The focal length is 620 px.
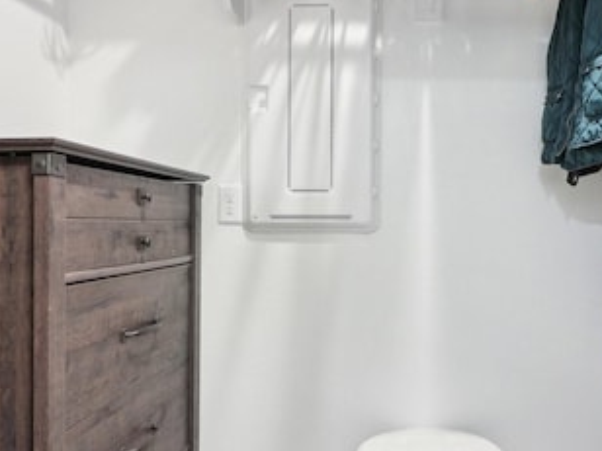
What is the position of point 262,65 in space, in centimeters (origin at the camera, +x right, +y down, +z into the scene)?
(-11, -49, 196)

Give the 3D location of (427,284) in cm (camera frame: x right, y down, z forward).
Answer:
(40, 18, 190)

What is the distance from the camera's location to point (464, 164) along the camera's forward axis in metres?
1.88

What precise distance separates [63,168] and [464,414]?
1361mm

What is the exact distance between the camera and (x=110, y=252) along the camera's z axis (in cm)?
136

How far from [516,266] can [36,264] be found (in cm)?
134

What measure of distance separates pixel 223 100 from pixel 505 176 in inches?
35.6

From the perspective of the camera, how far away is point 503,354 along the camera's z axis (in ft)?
6.12

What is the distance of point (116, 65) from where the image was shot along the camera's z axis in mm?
2053

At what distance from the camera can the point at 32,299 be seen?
1128 millimetres

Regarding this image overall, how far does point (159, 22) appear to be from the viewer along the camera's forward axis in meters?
2.03

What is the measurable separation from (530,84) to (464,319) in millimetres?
748

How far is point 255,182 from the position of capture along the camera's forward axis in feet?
6.41

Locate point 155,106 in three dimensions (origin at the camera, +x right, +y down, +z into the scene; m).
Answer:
(-0.44, -0.37, 2.03)

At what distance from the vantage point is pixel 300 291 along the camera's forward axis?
196cm

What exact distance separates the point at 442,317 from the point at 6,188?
4.12ft

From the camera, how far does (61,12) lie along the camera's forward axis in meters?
2.04

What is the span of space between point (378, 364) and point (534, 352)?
1.60ft
